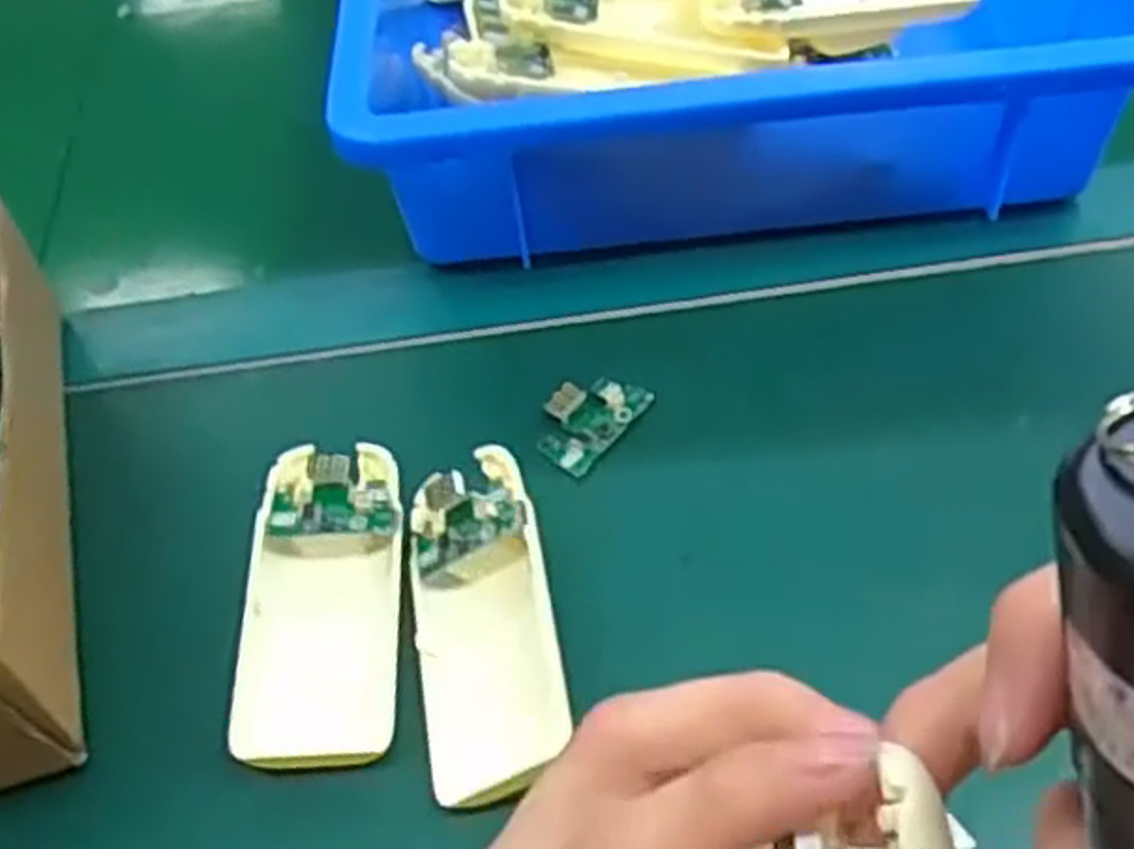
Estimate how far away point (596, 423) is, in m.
0.40
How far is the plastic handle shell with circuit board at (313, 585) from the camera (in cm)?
36.3
